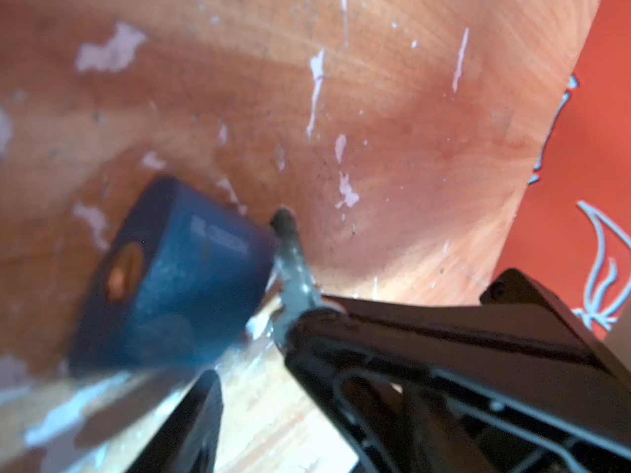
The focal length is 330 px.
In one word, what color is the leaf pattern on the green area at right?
White, though the area is red rather than green.
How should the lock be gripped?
Close the jaws on opposite sides of its solid body, keeping the round keyway uncovered.
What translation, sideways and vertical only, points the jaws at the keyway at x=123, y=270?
0.034 m to the left and 0.048 m up
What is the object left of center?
It looks like the body of a padlock lying on a wooden surface.
